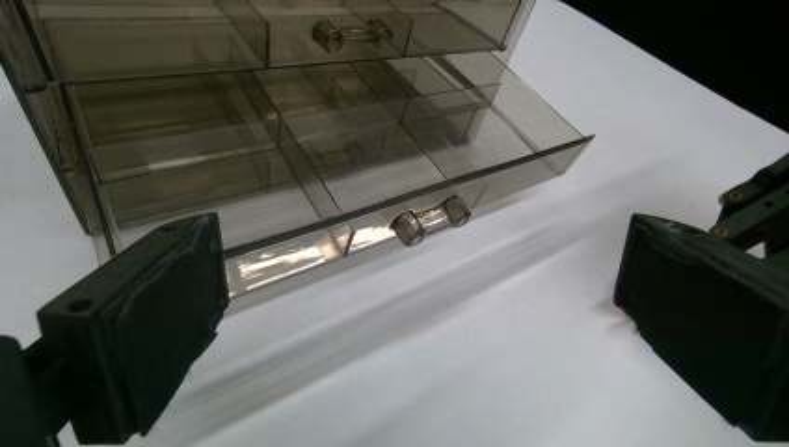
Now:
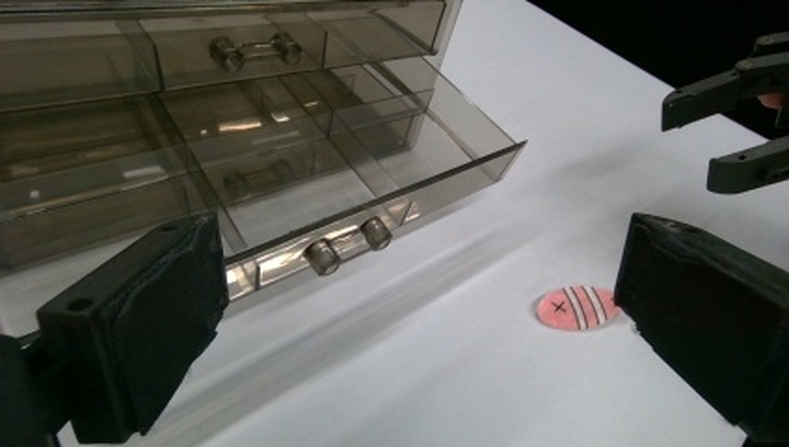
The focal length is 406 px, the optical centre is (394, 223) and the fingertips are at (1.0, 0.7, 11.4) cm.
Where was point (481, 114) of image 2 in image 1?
[548, 108]
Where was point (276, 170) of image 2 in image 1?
[350, 152]
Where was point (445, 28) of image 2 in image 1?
[517, 26]
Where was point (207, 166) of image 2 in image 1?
[301, 140]
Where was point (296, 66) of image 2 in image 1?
[384, 51]
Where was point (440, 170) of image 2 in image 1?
[507, 159]
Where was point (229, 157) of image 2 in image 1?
[316, 134]
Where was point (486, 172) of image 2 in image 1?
[548, 165]
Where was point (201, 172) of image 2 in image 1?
[297, 145]
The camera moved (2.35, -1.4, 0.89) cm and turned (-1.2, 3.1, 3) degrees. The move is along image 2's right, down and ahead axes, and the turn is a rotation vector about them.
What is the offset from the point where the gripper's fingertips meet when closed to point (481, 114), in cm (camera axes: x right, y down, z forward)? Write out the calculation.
In image 1: (548, 108)
Lens distortion: small
Corrected for the turn = (548, 108) rotated by (1.2, -3.1, -3) degrees = (518, 94)
Shift in x = 518 − 481 = 37 px
Pixels from centre = 518 − 394 = 124 px
Depth = (focal length × move right − pixels from centre × move ahead) / shift = (406 × 2.35 − 124 × 0.89) / 37 = (954.1 − 110.36) / 37 = 843.74 / 37 = 22.8 cm
Right of the camera = (x − centre x) × depth / focal length = (481 − 394) × 22.8 / 406 = 4.9 cm
Down from the camera = (y − centre y) × depth / focal length = (114 − 223) × 22.8 / 406 = -6.1 cm
From the fingertips = (right, down, depth) − fingertips = (4.9, -6.1, 22.8) − (1.0, 0.7, 11.4) = (3.9, -6.8, 11.4) cm
Is that point where the fingertips would close? no
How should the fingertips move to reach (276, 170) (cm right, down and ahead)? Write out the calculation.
In image 1: (350, 152)
Lens distortion: small
Corrected for the turn = (350, 152) rotated by (1.2, -3.1, -3) degrees = (323, 146)
Shift in x = 323 − 276 = 47 px
Pixels from centre = 323 − 394 = -71 px
Depth = (focal length × move right − pixels from centre × move ahead) / shift = (406 × 2.35 − (-71) × 0.89) / 47 = (954.1 − (-63.19)) / 47 = 1017.29 / 47 = 21.6 cm
Right of the camera = (x − centre x) × depth / focal length = (276 − 394) × 21.6 / 406 = -6.3 cm
Down from the camera = (y − centre y) × depth / focal length = (170 − 223) × 21.6 / 406 = -2.8 cm
From the fingertips = (right, down, depth) − fingertips = (-6.3, -2.8, 21.6) − (1.0, 0.7, 11.4) = (-7.3, -3.5, 10.2) cm
Is that point where the fingertips would close? no
